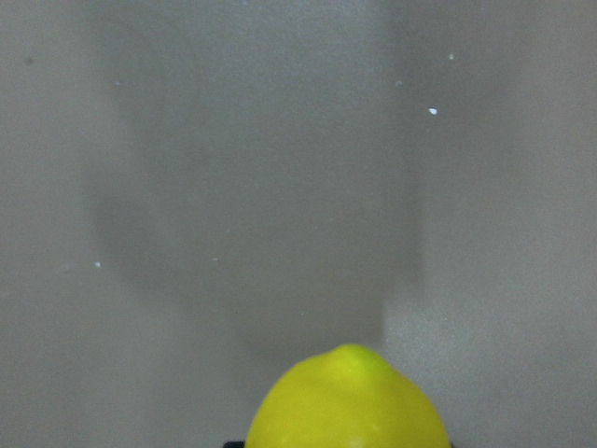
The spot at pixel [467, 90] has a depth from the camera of 18 centimetres.
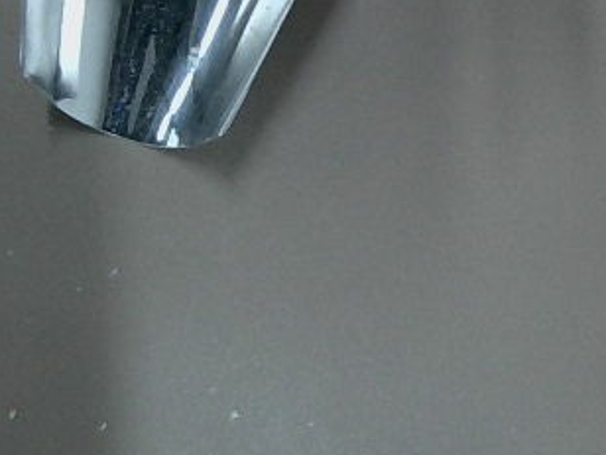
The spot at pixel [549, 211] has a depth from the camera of 32 centimetres.
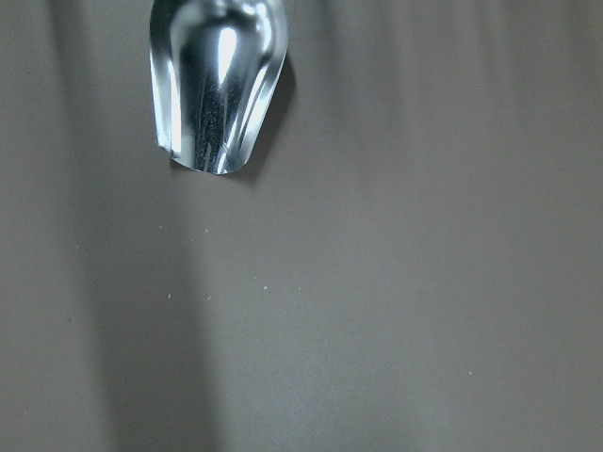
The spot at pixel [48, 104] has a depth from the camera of 34 centimetres.
